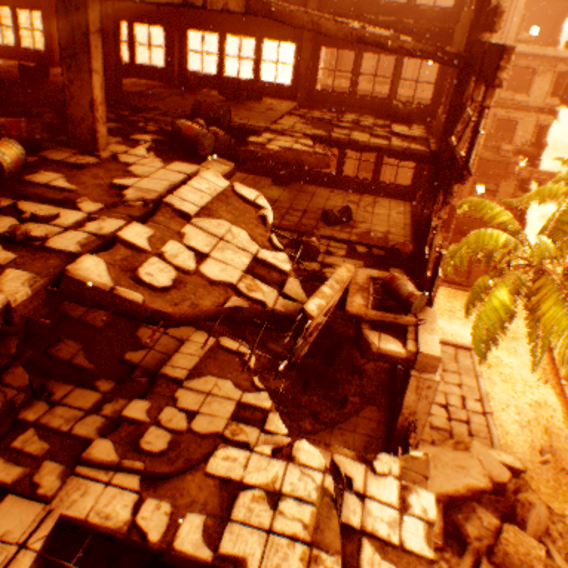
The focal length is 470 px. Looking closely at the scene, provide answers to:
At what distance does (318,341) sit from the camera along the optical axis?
13.2 meters

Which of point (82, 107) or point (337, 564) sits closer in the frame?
point (337, 564)

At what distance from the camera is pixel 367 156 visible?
38.0 m

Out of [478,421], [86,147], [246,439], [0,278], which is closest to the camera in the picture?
[0,278]

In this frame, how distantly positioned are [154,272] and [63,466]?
123 inches

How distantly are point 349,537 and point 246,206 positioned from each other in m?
5.32

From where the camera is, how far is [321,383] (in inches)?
498

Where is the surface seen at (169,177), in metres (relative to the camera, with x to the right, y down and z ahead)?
(-1.99, -1.87, 8.12)

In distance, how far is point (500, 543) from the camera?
552 inches

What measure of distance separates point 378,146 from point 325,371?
245 inches

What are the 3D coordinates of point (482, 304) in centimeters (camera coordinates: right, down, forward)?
(685, 67, 1652)

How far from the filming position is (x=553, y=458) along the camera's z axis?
2052cm

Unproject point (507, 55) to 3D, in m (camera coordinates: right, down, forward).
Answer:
(3.74, -3.83, 7.77)

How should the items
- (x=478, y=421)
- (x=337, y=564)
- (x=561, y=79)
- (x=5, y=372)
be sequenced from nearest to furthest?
(x=337, y=564)
(x=5, y=372)
(x=478, y=421)
(x=561, y=79)

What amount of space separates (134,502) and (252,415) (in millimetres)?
2472

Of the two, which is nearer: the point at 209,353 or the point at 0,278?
the point at 0,278

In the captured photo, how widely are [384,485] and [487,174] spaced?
36.2 m

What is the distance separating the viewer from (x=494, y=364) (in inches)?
1018

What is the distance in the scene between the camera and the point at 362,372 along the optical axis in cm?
1319

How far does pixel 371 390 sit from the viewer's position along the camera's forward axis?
507 inches

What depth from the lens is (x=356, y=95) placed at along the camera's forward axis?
16.7 m

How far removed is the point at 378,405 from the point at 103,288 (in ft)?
30.1

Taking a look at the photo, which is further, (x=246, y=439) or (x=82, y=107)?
(x=82, y=107)
